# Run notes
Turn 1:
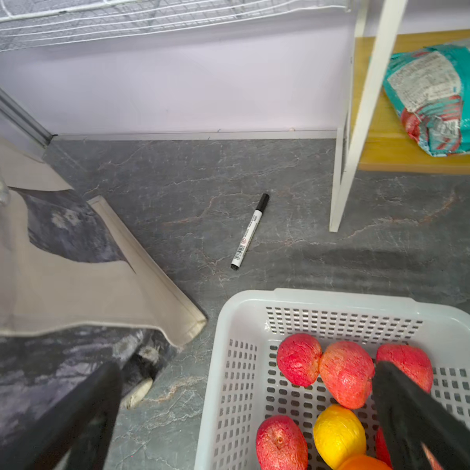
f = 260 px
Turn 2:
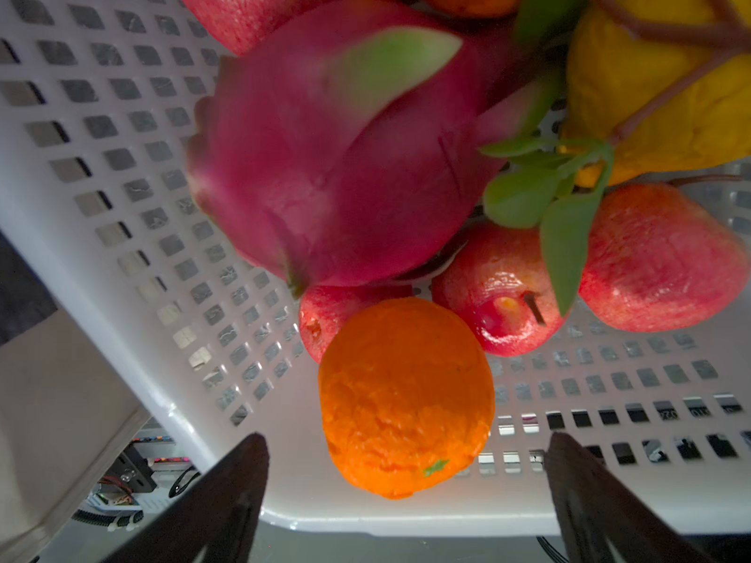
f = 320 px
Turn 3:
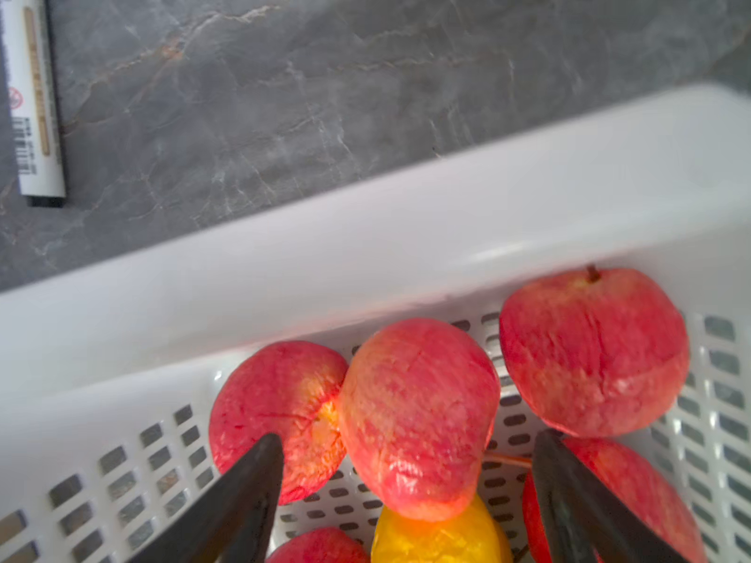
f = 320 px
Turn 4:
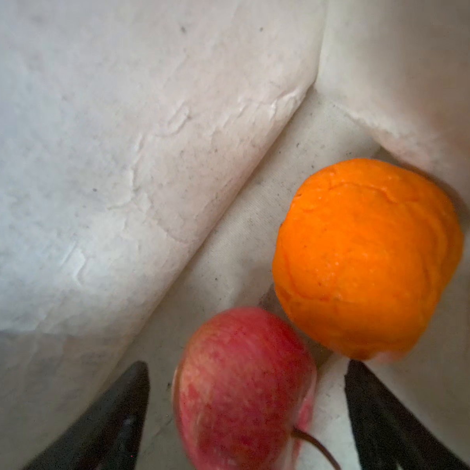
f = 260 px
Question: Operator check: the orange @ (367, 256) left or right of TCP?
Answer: right

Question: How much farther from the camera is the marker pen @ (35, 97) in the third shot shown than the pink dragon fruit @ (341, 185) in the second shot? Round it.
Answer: 6cm

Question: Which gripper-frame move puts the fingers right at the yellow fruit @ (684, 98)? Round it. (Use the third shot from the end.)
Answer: 7cm to the right; 9cm up; 2cm forward

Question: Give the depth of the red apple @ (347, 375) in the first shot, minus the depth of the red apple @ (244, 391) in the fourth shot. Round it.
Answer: 20cm

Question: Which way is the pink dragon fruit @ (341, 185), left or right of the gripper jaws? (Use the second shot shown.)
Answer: left

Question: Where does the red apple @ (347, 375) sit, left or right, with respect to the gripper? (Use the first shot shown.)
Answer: right

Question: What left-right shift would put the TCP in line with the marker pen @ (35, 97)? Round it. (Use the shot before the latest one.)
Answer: 17cm to the left

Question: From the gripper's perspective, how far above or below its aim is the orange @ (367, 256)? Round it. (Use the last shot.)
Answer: 4cm up

